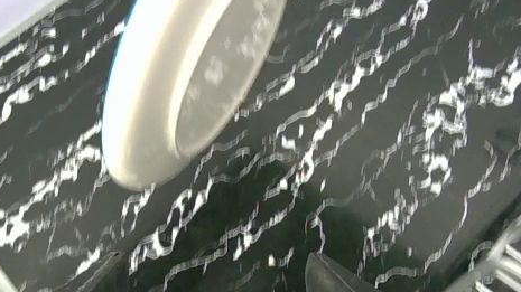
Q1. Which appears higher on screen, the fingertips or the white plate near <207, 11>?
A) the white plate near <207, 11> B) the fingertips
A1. A) the white plate near <207, 11>

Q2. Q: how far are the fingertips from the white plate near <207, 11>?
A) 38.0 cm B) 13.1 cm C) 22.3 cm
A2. B) 13.1 cm

